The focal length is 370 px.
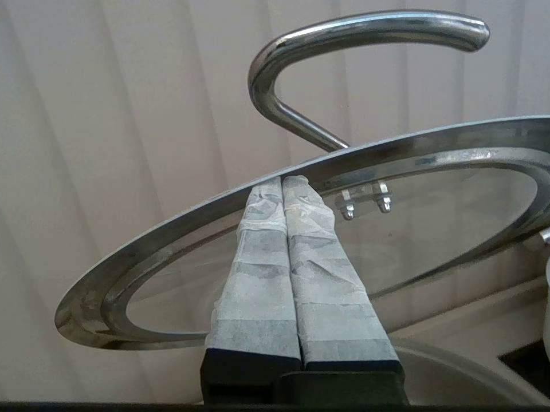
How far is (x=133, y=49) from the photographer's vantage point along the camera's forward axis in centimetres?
32.8

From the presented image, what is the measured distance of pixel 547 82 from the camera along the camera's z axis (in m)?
0.482

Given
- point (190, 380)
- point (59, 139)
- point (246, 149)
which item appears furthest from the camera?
point (190, 380)

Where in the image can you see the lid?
(513,137)

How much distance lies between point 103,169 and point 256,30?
0.199m

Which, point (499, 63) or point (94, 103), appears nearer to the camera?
point (94, 103)

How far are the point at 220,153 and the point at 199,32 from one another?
0.115 metres

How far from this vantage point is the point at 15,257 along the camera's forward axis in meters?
0.352

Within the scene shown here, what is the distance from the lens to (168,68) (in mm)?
342

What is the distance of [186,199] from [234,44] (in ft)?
0.525

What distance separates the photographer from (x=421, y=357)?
14.69 inches

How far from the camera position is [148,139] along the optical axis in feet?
1.168

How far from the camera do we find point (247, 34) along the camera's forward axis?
0.354 m

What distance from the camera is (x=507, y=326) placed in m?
0.502

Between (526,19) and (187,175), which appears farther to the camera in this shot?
(526,19)

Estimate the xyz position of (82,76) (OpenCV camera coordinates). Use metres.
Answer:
(-0.172, -0.116, 0.321)

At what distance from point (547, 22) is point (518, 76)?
64mm

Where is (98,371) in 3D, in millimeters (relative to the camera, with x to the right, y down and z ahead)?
(-208, 194, 420)
